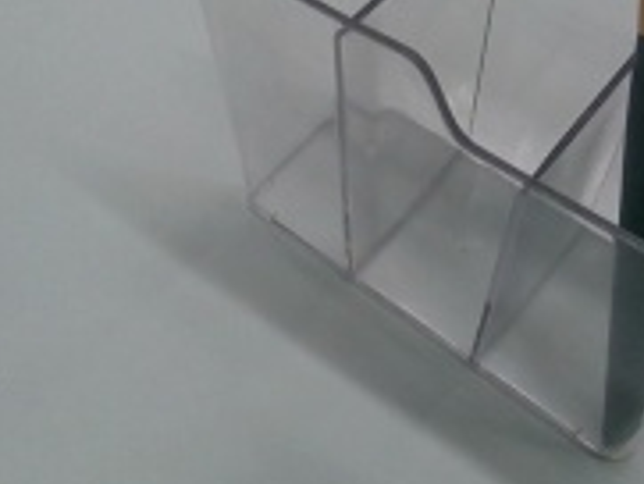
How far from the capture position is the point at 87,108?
262 mm

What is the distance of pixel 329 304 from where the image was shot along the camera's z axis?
0.722 feet

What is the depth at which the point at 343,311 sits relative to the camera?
0.717ft

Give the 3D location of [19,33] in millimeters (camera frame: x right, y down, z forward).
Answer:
(-115, -79, 283)

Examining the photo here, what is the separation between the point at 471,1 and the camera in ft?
0.595

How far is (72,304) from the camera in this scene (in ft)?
0.734

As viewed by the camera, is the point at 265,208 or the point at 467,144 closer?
the point at 467,144

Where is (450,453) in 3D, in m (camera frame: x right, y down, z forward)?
(0.032, 0.052, 0.198)

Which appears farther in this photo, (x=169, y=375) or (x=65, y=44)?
(x=65, y=44)

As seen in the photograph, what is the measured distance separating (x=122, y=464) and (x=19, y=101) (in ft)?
0.450

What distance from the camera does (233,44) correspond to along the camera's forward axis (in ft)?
0.555

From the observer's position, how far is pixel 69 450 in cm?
20.2

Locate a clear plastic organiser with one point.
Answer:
(457, 126)

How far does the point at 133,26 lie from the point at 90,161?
0.063 m

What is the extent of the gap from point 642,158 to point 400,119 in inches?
1.94

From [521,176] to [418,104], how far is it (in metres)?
0.022

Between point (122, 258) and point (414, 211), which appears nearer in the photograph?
point (414, 211)

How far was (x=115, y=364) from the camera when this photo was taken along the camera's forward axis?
0.214 m
